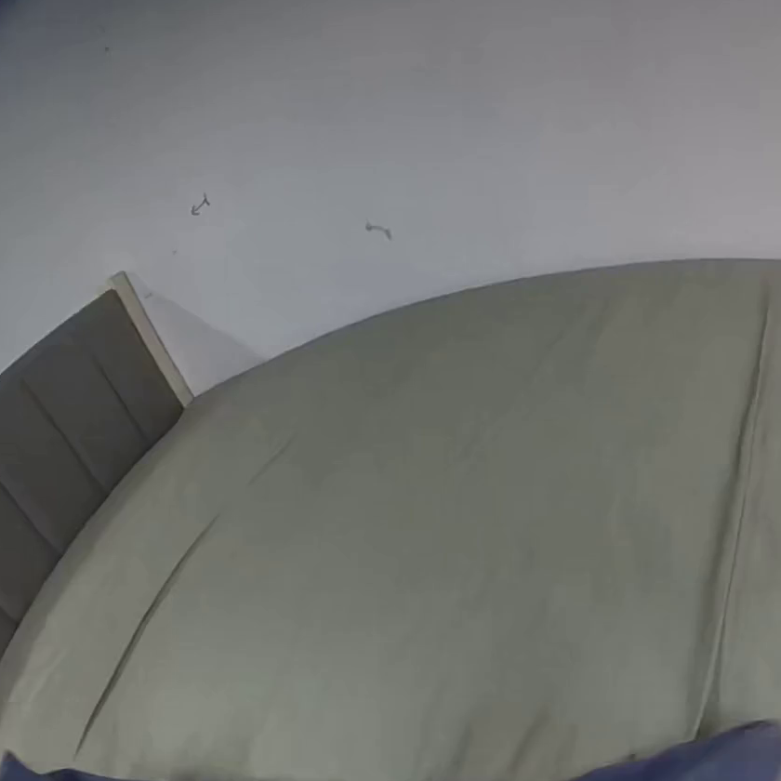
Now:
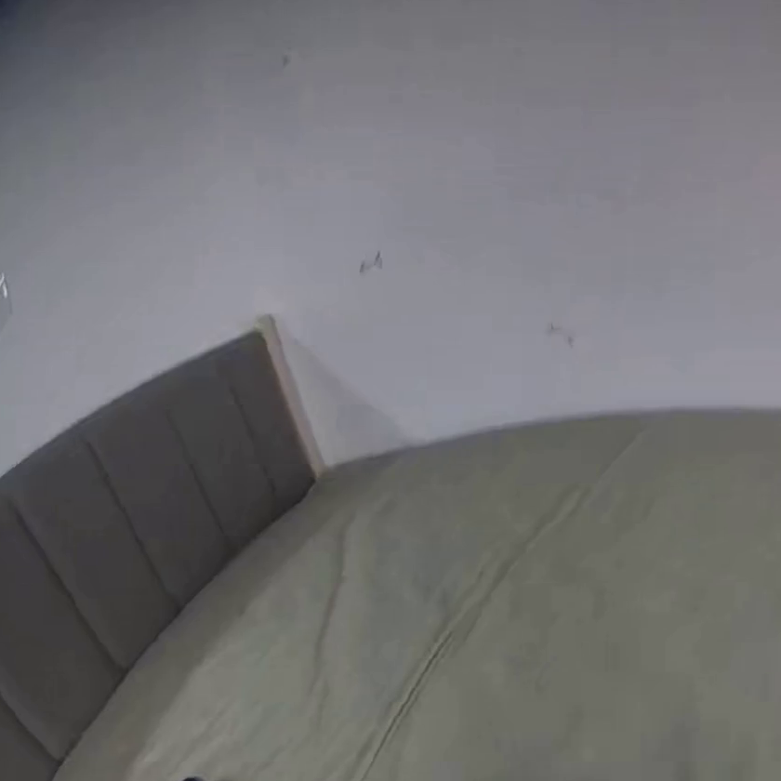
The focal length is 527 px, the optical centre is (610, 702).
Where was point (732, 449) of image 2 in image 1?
[525, 310]
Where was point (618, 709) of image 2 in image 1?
[281, 578]
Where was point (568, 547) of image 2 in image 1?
[319, 434]
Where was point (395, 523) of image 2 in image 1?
[213, 442]
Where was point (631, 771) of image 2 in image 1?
[268, 632]
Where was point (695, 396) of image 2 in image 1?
[522, 265]
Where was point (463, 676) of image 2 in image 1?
[197, 571]
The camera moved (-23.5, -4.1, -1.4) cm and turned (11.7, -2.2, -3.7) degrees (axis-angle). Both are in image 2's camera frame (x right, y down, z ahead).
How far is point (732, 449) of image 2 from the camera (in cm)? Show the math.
In image 1: (525, 310)
Lens distortion: too large to triangulate
Estimated depth ≈ 69.3 cm
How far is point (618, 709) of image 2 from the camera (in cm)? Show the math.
In image 1: (281, 578)
Lens distortion: too large to triangulate
Estimated depth ≈ 37.6 cm
